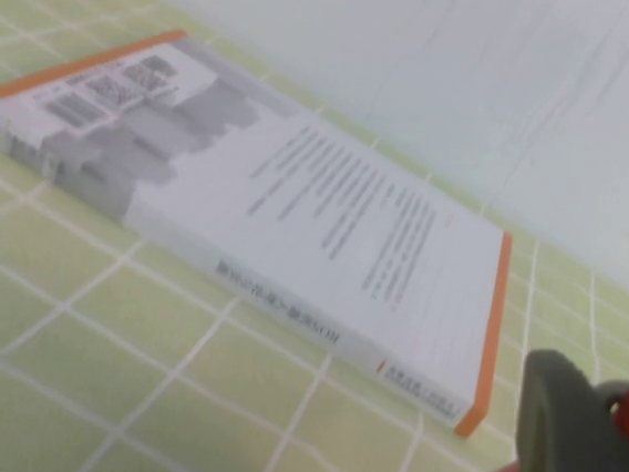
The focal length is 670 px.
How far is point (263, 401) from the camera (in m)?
0.26
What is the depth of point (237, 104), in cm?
40.1
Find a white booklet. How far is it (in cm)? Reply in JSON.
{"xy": [151, 127], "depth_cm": 33.7}
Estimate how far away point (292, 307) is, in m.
0.29
